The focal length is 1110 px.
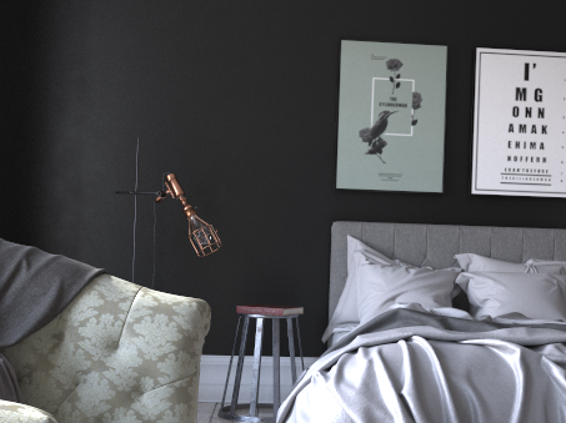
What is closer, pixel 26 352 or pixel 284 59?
pixel 26 352

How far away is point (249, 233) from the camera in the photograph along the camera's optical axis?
788 cm

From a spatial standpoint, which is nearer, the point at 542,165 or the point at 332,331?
the point at 332,331

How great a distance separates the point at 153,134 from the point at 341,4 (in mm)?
1614

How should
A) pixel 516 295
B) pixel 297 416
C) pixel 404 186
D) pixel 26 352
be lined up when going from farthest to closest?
pixel 404 186, pixel 516 295, pixel 297 416, pixel 26 352

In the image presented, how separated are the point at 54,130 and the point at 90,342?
4.33 meters

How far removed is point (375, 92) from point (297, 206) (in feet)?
3.20

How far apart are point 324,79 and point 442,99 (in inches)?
33.7

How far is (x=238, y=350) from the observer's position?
7863mm

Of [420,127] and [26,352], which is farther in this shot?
[420,127]

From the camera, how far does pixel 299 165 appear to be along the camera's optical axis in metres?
7.89

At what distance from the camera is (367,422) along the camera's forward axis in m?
4.97

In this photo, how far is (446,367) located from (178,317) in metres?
1.81

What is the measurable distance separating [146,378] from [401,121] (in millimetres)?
4466

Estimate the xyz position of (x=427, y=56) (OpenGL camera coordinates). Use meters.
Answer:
(1.03, 1.11, -7.87)

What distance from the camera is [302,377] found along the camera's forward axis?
5.84 meters

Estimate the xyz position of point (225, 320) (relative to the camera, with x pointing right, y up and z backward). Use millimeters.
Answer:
(-398, -765, -7867)

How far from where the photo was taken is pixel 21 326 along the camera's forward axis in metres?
3.71

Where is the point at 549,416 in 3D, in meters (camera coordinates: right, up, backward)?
(1.25, -0.96, -5.08)

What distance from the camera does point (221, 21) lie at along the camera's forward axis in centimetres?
792

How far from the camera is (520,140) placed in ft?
25.8

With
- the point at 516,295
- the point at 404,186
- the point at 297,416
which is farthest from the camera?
the point at 404,186

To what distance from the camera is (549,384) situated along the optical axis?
5.15m
